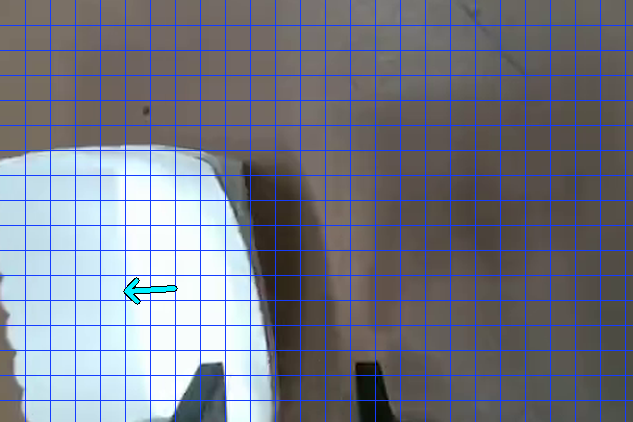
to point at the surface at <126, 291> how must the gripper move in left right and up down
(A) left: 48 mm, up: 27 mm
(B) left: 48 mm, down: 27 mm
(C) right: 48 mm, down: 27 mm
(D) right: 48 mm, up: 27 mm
A

